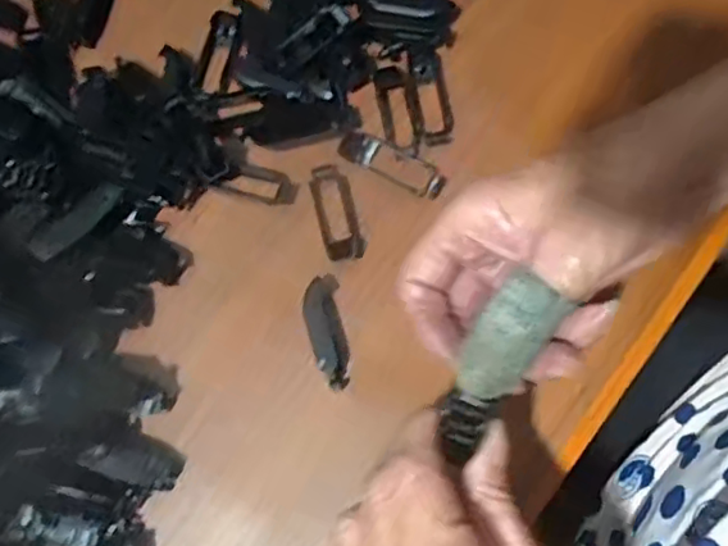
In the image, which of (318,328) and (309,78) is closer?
(318,328)

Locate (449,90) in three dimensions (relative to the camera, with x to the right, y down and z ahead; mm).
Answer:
(47, -101, 395)

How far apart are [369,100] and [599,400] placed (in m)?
0.198

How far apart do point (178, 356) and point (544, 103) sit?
23.6 cm

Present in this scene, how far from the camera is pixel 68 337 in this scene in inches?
13.49

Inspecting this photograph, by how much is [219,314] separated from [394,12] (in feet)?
0.638

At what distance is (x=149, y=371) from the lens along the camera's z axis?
0.360 metres

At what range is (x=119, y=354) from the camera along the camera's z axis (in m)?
0.360

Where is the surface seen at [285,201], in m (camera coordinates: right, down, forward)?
(-0.042, -0.038, 0.380)

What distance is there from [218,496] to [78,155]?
0.186m

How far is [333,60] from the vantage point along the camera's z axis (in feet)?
1.285

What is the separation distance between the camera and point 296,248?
37.4 cm

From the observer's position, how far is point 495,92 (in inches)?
15.49

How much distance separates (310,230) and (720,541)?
23.4cm

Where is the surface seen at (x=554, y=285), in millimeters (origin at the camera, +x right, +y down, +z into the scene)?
(66, 4, 247)

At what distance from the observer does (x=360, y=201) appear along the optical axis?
38.1cm

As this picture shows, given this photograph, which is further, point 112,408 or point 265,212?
point 265,212

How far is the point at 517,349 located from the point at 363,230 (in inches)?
5.85

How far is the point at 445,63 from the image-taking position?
0.402 metres

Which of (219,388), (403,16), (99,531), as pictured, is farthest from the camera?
(403,16)

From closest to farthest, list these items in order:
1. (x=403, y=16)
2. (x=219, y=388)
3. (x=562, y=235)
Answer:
1. (x=562, y=235)
2. (x=219, y=388)
3. (x=403, y=16)

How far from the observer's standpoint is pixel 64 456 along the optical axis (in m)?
0.323
